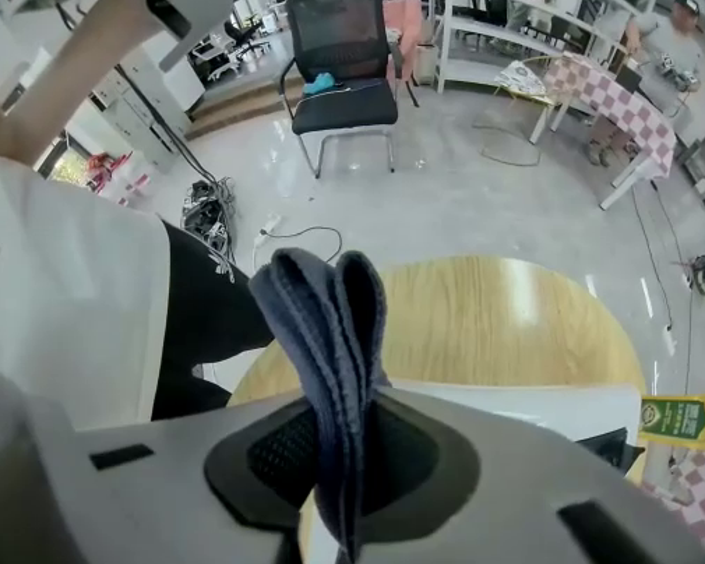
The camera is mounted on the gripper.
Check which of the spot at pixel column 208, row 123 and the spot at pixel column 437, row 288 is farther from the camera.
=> I'd go with the spot at pixel column 208, row 123.
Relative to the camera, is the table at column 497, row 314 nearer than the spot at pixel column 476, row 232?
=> yes
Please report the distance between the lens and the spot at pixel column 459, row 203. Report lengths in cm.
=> Approximately 106.5 cm.
